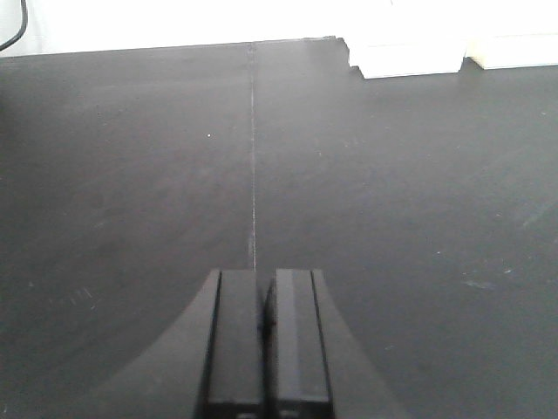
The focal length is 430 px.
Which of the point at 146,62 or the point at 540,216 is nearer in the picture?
the point at 540,216

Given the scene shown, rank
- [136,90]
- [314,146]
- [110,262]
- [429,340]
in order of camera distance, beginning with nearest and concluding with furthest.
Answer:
[429,340] < [110,262] < [314,146] < [136,90]

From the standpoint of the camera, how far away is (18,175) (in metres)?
0.44

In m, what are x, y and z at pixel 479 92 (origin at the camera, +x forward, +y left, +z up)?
(0.528, -0.257, 0.120)

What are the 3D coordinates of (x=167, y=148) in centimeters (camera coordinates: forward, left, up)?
(46.6, 10.9, 4.5)

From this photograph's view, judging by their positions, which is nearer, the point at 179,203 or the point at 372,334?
the point at 372,334

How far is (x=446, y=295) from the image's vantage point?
277mm

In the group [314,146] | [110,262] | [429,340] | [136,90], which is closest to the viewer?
[429,340]

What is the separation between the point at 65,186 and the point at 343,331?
388 millimetres

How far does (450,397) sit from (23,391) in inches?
9.21

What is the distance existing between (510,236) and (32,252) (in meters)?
0.37

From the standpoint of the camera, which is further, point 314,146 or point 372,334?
point 314,146

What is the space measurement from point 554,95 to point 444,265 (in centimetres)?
34.3

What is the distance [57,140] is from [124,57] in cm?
29.7

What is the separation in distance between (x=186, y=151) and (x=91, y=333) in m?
0.23

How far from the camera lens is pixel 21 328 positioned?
27.8cm

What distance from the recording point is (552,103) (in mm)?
493

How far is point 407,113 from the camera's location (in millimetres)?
495

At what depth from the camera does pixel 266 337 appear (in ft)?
0.30

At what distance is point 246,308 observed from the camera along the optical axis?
94 millimetres

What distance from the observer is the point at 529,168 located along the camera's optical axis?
1.285ft

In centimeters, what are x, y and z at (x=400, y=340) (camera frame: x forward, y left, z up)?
(25.6, -7.8, -8.9)

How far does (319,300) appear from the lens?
0.10 meters
